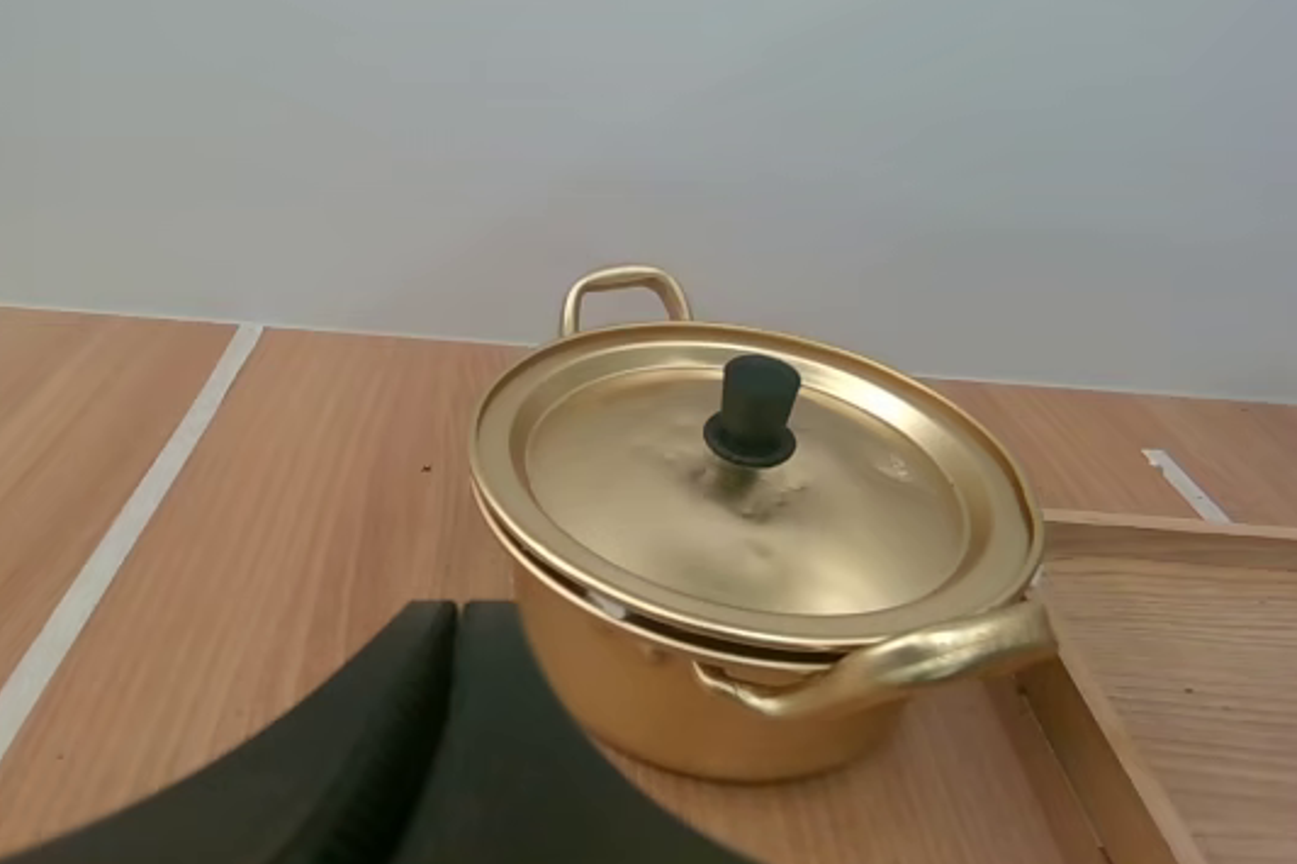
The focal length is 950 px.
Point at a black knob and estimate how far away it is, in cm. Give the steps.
Position in the image: (750, 434)
Edges: (747, 466), (756, 357)
Size in the image = sqrt((756 - 747)**2 + (466 - 357)**2) = 109 px
Real size ~ 3.2 cm
Distance from the camera = focal length * real size / size in the image = 950 * 3.2 / 109 = 27.9 cm
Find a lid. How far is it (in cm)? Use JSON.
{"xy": [755, 487], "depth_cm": 27.0}
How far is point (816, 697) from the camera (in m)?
0.215
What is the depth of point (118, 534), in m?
0.343
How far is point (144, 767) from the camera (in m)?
0.260
